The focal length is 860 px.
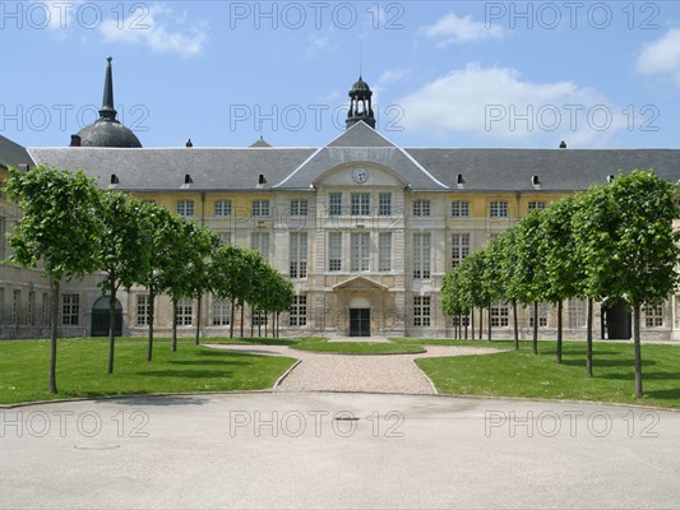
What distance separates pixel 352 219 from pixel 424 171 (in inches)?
294

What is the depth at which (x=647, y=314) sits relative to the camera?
224 ft

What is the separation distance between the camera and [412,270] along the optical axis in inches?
2809

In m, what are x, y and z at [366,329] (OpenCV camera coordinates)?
(2.18, 6.07, 70.29)

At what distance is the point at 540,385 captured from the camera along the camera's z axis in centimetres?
2537

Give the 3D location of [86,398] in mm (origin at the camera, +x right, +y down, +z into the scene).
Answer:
(-6395, 3616, 21893)

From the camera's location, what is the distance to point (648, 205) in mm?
23252

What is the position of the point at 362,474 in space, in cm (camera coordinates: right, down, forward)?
(32, 311, 1221)

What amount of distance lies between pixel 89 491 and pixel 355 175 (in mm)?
59864

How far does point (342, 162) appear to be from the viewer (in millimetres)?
71444

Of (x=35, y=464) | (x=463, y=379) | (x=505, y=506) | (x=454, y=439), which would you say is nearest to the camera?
(x=505, y=506)

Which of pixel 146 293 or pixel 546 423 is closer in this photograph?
pixel 546 423

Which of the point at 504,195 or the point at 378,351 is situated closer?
the point at 378,351

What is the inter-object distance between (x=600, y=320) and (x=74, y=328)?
43.2m

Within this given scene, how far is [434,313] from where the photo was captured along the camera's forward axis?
7082 cm

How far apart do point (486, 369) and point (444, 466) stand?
17.8 metres

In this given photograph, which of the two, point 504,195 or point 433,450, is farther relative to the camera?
point 504,195

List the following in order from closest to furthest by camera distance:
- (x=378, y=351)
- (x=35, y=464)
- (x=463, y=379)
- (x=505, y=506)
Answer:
(x=505, y=506) < (x=35, y=464) < (x=463, y=379) < (x=378, y=351)

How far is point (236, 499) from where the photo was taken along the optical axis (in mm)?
10719

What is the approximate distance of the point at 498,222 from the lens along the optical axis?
2802 inches

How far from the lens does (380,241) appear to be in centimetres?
7095

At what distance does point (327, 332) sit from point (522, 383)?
4466 centimetres

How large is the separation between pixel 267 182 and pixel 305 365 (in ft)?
137
